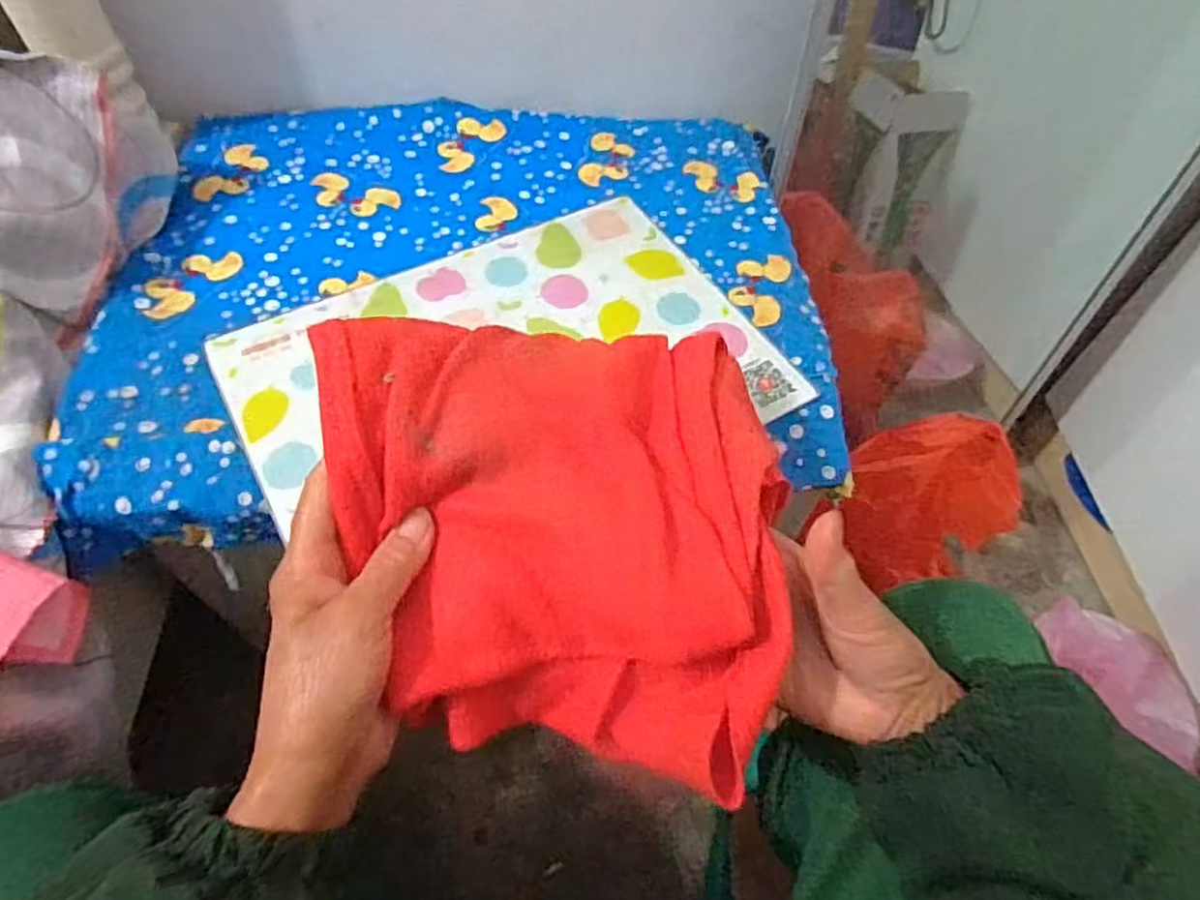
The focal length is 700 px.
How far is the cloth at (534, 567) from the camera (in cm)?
31.7
